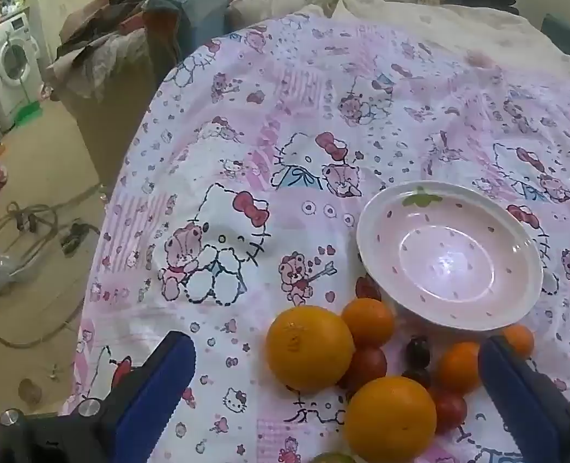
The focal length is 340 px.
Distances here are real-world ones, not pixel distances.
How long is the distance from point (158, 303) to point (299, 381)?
0.137m

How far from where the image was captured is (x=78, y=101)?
2.285 ft

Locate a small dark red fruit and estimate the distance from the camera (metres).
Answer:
[367, 286], 0.291 metres

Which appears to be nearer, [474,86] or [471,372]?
[471,372]

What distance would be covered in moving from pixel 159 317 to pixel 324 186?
0.734ft

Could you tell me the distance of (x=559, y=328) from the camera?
0.228m

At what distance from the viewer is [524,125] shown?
18.14 inches

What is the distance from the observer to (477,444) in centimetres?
18.0

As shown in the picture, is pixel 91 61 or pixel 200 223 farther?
pixel 91 61

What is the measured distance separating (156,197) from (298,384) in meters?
0.276

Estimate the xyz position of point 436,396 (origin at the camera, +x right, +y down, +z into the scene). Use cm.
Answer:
(10.8, 12.3, 20.7)

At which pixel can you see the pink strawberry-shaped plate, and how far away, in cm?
[448,320], 24.0 cm

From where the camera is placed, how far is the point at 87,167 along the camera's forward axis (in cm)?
128.9

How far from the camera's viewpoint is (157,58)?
18.59 inches

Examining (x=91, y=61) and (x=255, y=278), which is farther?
(x=91, y=61)

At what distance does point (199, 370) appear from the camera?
22.9 centimetres

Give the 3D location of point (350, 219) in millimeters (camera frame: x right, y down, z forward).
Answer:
(67, -13, 343)

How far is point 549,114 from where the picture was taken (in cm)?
51.9

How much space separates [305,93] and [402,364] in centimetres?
44.5
